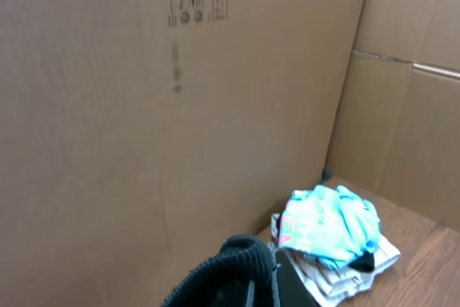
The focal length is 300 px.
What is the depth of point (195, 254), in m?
0.710
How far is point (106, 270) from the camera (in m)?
0.521
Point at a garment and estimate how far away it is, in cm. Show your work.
Position in the image: (331, 223)
Opposite edges: (286, 206), (377, 244)
Size in the image = √((377 - 286)² + (244 - 206)²) = 99 px
True size ≈ 23.0 cm
Distance = focal length × true size / size in the image = 300 × 23.0 / 99 = 69.7 cm
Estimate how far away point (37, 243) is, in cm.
40.7
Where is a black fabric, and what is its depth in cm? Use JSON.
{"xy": [363, 264], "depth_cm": 69.0}
